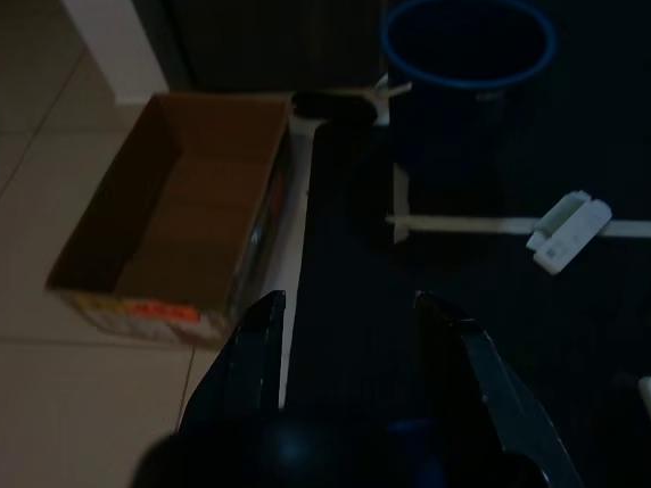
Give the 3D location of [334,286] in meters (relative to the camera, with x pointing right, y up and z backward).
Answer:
(0.014, -0.067, -0.751)

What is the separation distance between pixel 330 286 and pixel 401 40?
1.389 feet

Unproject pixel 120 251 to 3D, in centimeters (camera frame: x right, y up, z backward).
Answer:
(-34.6, -1.3, -77.8)

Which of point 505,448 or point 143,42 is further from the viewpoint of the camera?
point 143,42

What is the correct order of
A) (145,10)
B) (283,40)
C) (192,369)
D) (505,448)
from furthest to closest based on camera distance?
(283,40) > (145,10) > (192,369) > (505,448)

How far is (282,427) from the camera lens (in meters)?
0.06

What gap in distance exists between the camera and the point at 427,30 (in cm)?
79.0

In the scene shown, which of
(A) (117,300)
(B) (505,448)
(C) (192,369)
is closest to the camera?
(B) (505,448)

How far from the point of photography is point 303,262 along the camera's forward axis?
78.1 cm

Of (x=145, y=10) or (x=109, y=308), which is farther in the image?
(x=145, y=10)

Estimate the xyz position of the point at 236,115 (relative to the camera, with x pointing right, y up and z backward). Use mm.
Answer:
(-157, 227, -812)

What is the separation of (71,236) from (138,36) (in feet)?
1.27

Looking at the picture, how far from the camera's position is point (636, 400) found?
617 millimetres

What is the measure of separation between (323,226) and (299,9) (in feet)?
1.34

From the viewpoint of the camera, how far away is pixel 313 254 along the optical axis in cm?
78.7

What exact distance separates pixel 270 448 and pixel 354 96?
97.1 cm

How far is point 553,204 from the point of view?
79.6cm

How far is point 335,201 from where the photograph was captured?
842mm

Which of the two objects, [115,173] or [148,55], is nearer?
[115,173]

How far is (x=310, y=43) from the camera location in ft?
2.98

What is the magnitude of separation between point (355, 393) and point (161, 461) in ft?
2.03

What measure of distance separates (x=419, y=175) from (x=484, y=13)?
285 mm

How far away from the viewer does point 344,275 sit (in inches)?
29.86
